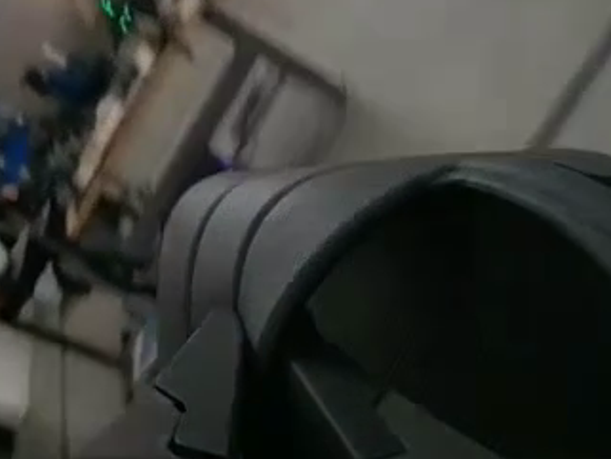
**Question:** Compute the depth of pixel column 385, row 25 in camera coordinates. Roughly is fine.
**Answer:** 126 inches.

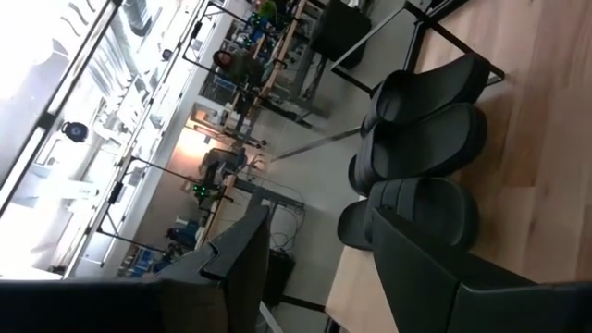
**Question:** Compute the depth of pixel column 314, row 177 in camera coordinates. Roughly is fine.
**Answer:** 135 inches.

